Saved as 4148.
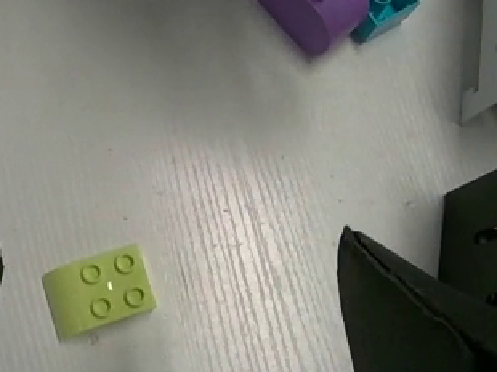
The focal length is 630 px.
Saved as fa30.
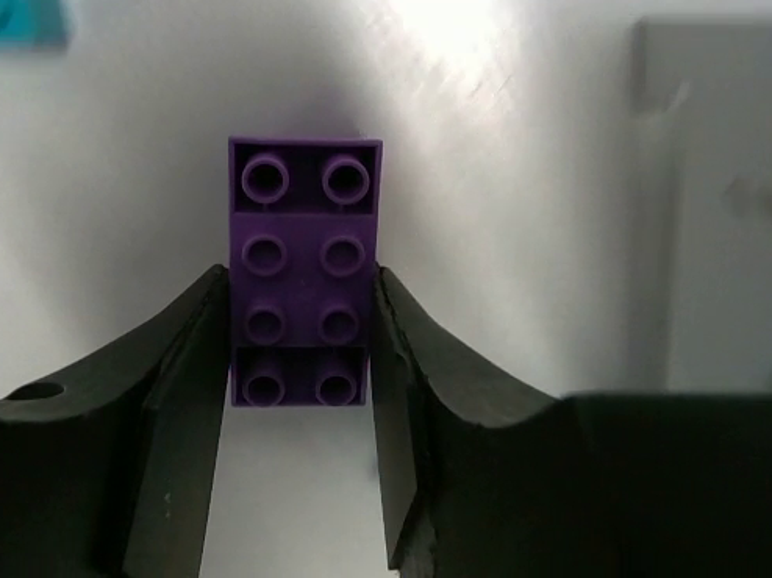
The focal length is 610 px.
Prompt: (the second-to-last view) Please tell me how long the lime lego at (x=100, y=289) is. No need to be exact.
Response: ~5 cm

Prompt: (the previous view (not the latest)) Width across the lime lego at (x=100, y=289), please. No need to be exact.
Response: ~3 cm

